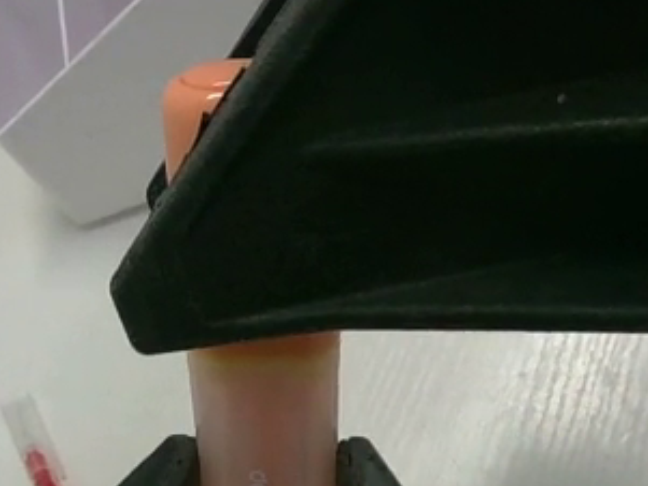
Where along the depth axis is the spot at pixel [472, 304], counting from the camera? In centimetres, please.
=> 10.1 cm.
Where along the depth axis is the spot at pixel [231, 465], counting from the camera? In centimetres, please.
=> 12.9 cm.
Find the depth of the spot at pixel [373, 347]. In centimetres, please.
=> 34.5 cm.
What distance separates the spot at pixel [1, 304] from the spot at pixel [153, 63]? In centimetres, please.
=> 14.9 cm.
Tell me the distance from the camera to the spot at pixel [606, 91]. In centimetres, please.
=> 9.0 cm.
Would the spot at pixel [302, 63] be more than 20 cm from the camera in this shot? (Y/N)
=> N.
